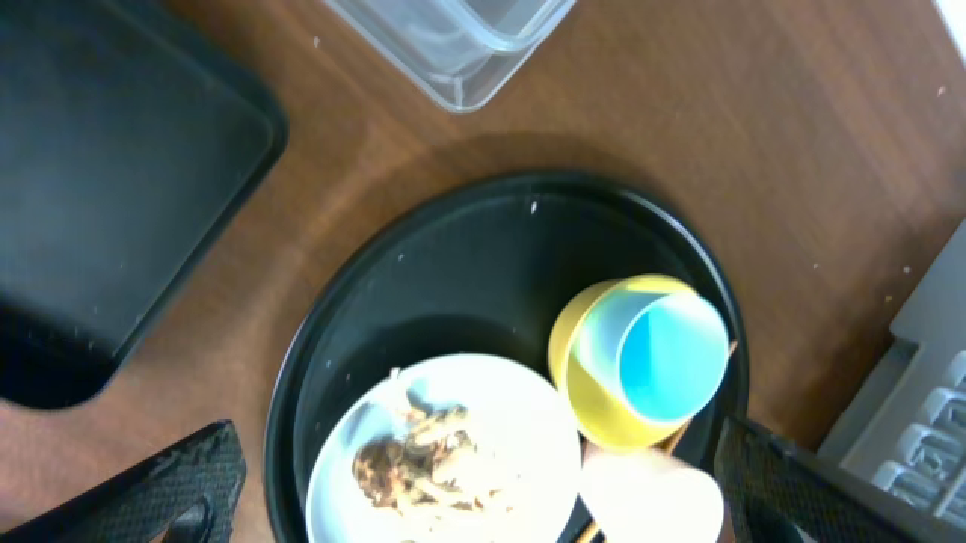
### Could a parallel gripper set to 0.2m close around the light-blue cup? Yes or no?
Yes

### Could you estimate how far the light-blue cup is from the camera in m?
0.335

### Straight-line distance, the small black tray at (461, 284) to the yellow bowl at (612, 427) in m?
0.139

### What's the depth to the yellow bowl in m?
0.326

